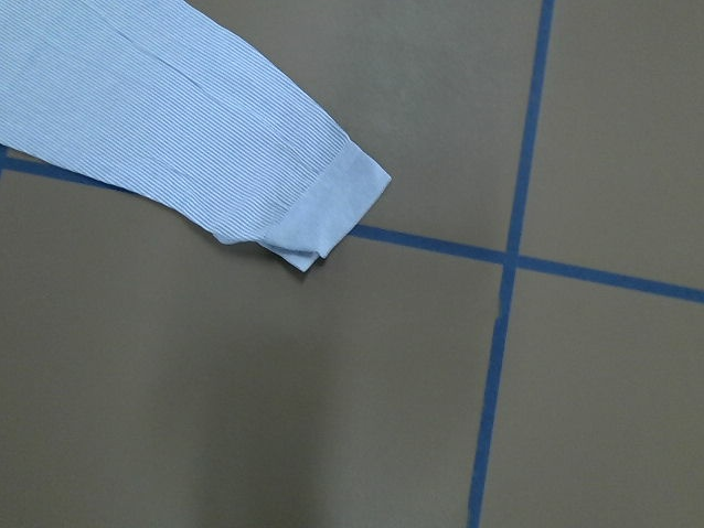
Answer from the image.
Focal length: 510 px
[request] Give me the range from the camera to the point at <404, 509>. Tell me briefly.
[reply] Its depth is about 36.4 cm.
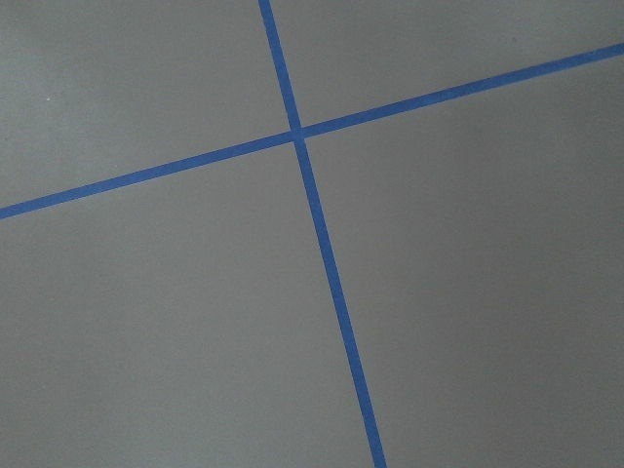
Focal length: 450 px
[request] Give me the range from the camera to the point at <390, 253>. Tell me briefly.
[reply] Its depth is about 39.5 cm.
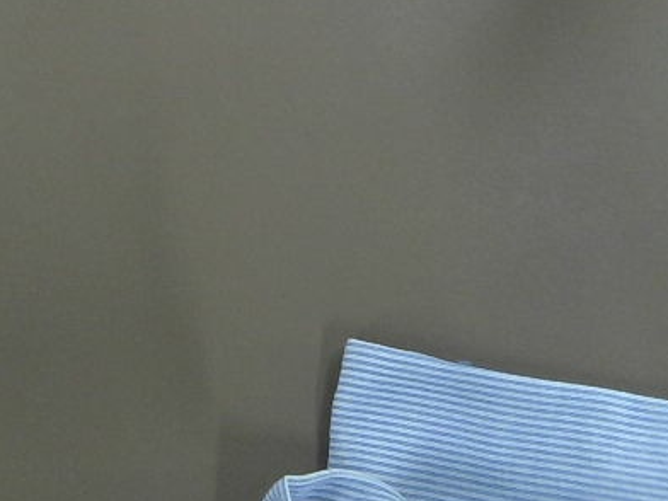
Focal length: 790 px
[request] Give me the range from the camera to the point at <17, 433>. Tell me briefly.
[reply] Its depth is about 24.9 cm.
